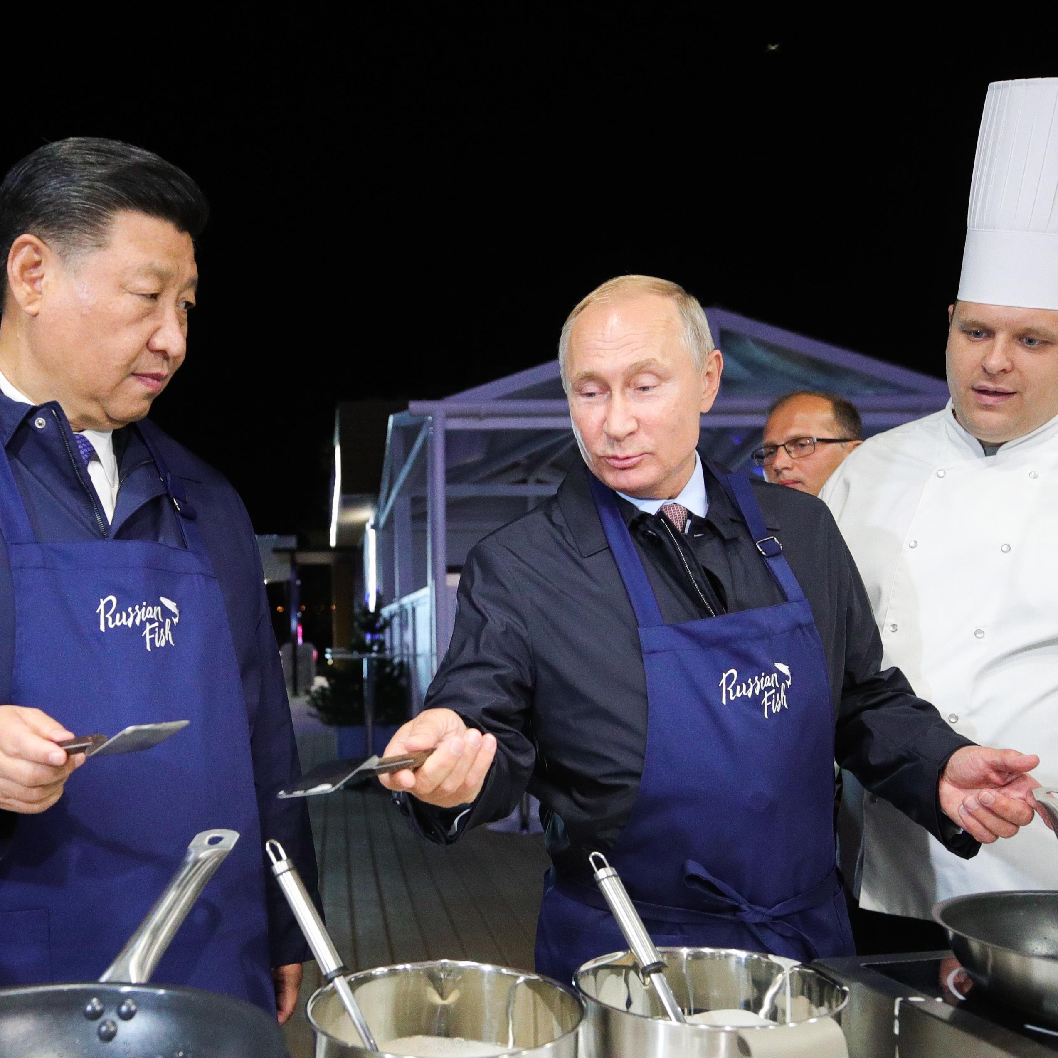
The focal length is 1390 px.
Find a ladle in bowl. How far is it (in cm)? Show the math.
Position in the image: (317, 938)
Edge pixels: (270, 840), (373, 1049)
Span in pixels = √((373 − 270)² + (1049 − 840)²) = 233 px
Actual span ≈ 15.9 cm
Distance = focal length × actual span / span in pixels = 1390 × 15.9 / 233 = 94.9 cm
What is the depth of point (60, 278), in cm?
137.8
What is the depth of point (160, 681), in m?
1.383
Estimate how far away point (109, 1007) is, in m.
0.830
